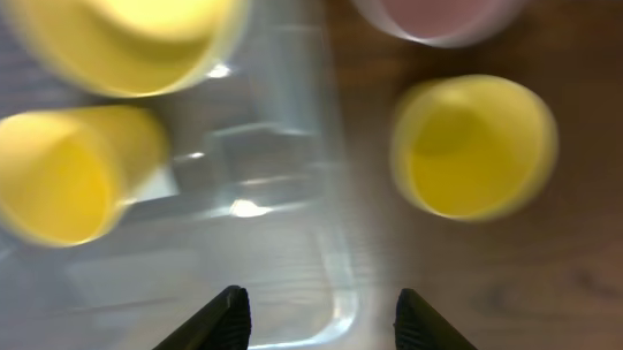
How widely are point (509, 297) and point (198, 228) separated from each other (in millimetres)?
268

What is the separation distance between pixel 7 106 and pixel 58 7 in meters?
0.11

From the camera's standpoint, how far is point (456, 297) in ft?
1.03

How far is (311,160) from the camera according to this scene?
0.28m

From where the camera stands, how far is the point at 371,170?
0.28m

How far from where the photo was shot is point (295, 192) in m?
0.29

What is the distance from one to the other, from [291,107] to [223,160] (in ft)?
0.22

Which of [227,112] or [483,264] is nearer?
[227,112]

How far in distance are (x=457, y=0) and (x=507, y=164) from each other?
9.1cm

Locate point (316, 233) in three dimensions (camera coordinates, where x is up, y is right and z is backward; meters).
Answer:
(-0.047, 0.004, -0.302)

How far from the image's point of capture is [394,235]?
29.9 cm

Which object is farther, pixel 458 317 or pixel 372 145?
pixel 458 317

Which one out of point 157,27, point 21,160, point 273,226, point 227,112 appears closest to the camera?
point 21,160

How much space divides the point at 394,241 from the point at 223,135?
0.517 ft

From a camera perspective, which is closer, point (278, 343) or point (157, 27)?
point (157, 27)

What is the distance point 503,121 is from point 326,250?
0.17 metres

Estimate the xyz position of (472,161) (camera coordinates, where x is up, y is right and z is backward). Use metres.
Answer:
(0.008, 0.099, -0.228)

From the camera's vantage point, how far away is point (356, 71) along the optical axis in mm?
260

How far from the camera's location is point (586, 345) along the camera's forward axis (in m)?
0.33

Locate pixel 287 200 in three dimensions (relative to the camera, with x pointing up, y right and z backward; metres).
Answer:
(-0.020, -0.019, -0.294)

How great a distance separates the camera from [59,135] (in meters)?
0.21

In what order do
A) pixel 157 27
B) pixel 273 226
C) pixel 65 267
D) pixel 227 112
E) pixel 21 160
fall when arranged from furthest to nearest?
pixel 65 267, pixel 273 226, pixel 227 112, pixel 157 27, pixel 21 160

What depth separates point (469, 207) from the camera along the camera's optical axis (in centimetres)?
20.6
